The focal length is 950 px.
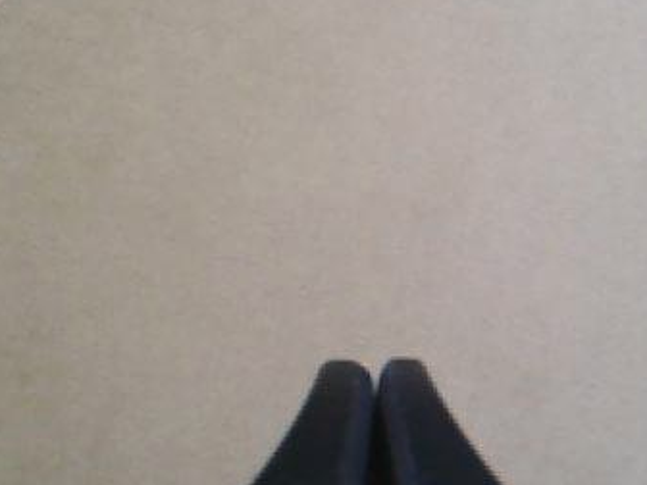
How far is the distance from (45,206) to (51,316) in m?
0.04

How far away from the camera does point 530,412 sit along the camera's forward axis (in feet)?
0.89

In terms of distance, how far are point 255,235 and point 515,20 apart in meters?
0.13

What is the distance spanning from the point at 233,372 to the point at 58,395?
0.05 m

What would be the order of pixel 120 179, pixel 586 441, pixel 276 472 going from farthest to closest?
pixel 120 179, pixel 586 441, pixel 276 472

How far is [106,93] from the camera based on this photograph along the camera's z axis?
1.057 feet

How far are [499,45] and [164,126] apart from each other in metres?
0.12

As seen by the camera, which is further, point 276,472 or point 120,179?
point 120,179

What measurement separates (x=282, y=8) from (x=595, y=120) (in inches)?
4.64

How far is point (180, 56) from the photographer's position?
33.0 centimetres

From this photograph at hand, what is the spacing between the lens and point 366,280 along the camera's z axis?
0.951 ft

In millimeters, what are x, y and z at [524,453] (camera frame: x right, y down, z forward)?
(55, 58, 265)

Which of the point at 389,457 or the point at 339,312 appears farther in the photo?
the point at 339,312

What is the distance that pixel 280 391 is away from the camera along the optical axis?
0.897 ft

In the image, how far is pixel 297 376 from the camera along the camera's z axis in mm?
276

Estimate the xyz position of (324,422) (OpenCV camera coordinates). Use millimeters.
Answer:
(0, 19, 102)

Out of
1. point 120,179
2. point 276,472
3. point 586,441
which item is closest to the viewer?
point 276,472

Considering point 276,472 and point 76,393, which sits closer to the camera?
point 276,472

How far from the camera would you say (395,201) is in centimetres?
30.3

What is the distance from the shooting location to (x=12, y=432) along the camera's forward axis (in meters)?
0.27

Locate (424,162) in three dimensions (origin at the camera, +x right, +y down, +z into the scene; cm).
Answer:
(3.3, -2.6, 31.0)

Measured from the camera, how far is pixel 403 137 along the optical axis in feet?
1.03

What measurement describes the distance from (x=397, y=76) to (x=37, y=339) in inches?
5.71
